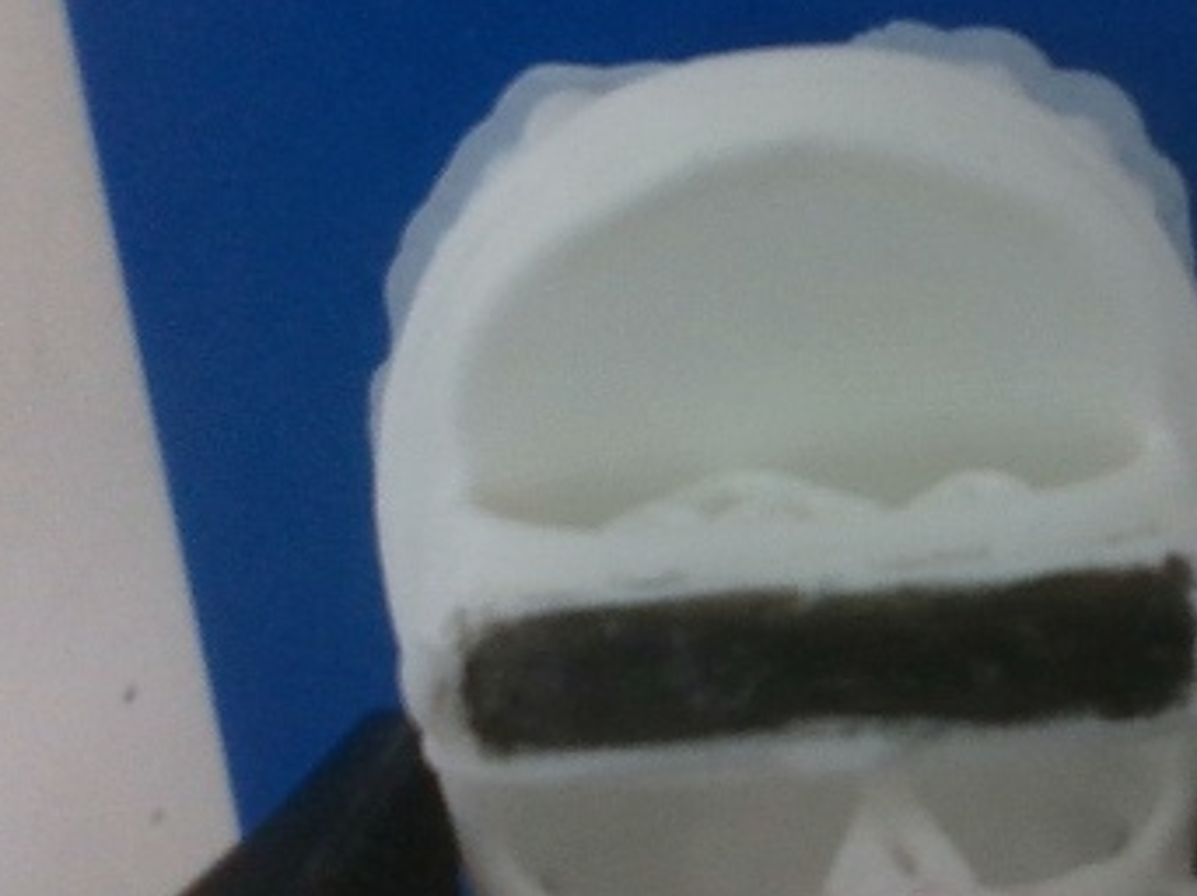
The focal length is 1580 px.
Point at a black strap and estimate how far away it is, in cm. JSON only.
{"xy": [824, 656], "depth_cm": 9.1}
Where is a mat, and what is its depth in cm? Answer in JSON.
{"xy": [229, 204], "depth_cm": 11.5}
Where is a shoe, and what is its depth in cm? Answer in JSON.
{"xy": [806, 519], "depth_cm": 9.4}
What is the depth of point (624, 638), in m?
0.091
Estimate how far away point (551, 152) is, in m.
0.102
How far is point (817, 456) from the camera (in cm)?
9.8
